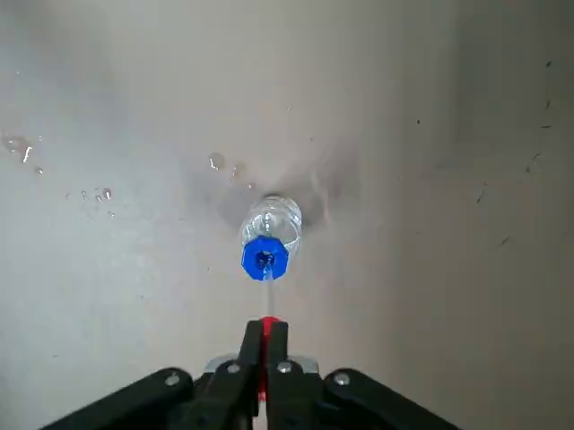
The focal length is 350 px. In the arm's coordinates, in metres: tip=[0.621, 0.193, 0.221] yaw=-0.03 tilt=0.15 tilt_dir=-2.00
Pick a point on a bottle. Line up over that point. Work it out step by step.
Bottle: at (272, 226)
Where the gripper would land: (286, 250)
Error right in the picture ≈ -0.012 m
Error up in the picture ≈ 0.013 m
Picture right, in the arm's axes = (cos(yaw), sin(yaw)) = (cos(-0.03), sin(-0.03)) = (1.000, -0.030)
Picture up, in the arm's axes = (-sin(yaw), cos(yaw)) = (0.030, 1.000)
Move = error right × picture right + error up × picture up = -0.012 × (1.000, -0.030) + 0.013 × (0.030, 1.000) = (-0.012, 0.013) m
Target = tip + move = (0.621, 0.193) + (-0.012, 0.013) = (0.609, 0.206) m
Distance to move = √((-0.012)² + 0.013²) = 0.018 m
Lined up before the move (within 0.02 m)? 0.018 < 0.02, so yes
